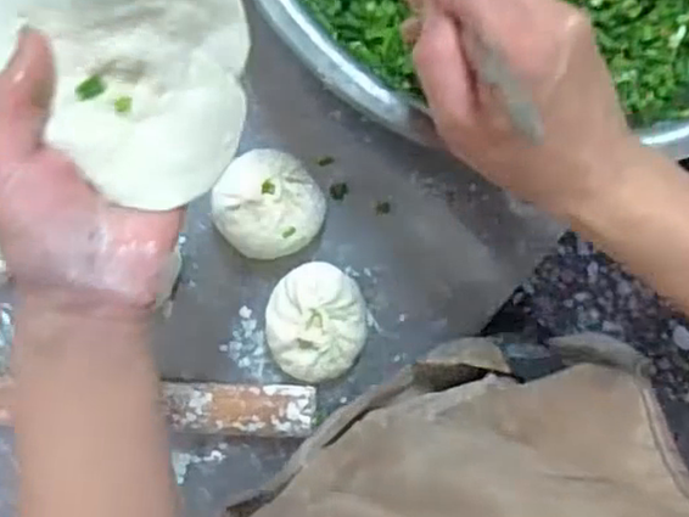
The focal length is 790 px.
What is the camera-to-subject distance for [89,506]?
31.5 cm

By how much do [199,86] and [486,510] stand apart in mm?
197

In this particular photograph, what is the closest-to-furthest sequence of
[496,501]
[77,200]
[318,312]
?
[496,501] → [77,200] → [318,312]

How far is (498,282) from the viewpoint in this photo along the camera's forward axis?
0.55 meters

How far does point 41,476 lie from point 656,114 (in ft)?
1.26

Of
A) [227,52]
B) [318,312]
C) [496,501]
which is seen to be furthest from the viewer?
[318,312]

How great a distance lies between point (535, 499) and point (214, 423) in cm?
28.5

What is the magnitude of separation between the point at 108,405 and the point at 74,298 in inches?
1.88

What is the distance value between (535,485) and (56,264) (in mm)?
190

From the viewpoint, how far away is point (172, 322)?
54.8cm

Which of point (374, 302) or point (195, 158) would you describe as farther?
point (374, 302)

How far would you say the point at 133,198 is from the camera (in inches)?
12.54

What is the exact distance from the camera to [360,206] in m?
0.54

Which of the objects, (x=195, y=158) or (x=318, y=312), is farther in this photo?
(x=318, y=312)

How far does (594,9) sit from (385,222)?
0.600 feet

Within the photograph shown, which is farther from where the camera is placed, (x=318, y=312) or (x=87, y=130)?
(x=318, y=312)

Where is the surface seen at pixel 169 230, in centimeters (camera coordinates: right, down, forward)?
(-7.4, -1.2, 32.8)

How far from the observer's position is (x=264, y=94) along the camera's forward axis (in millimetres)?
529

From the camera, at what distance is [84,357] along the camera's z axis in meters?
0.31

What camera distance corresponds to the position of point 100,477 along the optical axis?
0.32 meters

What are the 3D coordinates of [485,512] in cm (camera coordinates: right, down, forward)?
(4.3, 8.0, 25.9)

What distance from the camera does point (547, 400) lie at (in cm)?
38.0

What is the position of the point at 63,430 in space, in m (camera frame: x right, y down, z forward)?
(-0.113, 0.069, 0.308)
